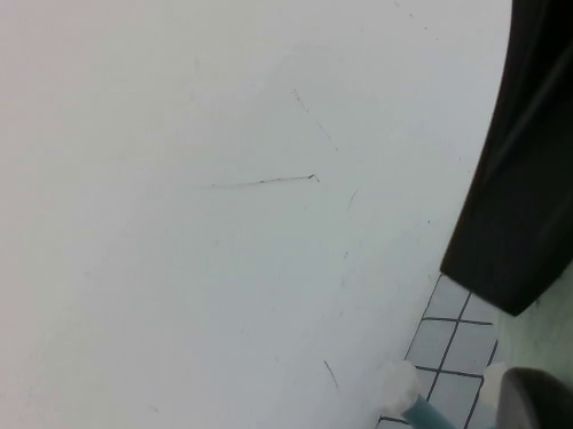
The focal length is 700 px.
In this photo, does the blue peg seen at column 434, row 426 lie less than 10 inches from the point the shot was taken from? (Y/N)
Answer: N.
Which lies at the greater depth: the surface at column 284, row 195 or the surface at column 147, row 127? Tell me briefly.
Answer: That would be the surface at column 284, row 195.
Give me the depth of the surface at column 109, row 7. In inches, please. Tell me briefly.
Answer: Maybe 18.2 inches.
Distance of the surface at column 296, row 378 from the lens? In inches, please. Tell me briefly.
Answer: 21.6 inches, roughly.
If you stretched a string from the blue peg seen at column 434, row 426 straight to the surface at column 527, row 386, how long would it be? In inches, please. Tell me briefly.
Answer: approx 13.2 inches
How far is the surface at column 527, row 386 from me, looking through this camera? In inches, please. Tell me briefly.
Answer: 4.0 inches, roughly.
